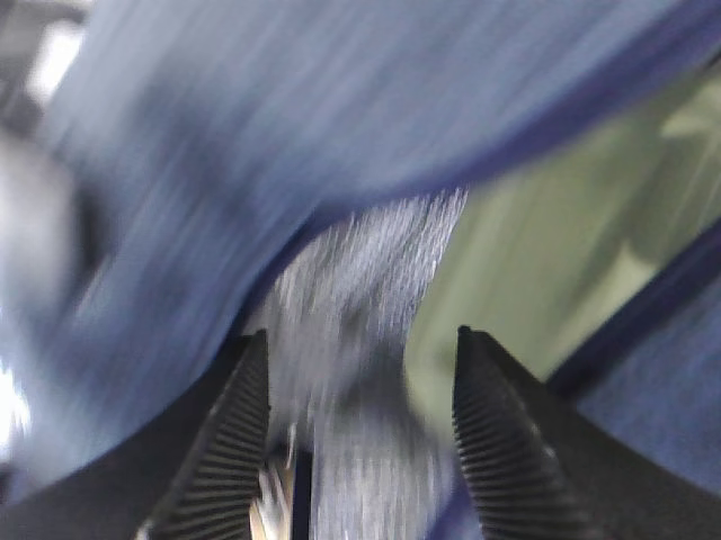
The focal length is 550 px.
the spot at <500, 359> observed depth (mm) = 102
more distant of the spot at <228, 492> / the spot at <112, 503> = spot at <228, 492>
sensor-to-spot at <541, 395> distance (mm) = 90
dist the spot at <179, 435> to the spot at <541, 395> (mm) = 56
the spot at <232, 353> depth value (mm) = 104
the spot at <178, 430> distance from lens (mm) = 79
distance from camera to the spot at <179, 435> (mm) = 78
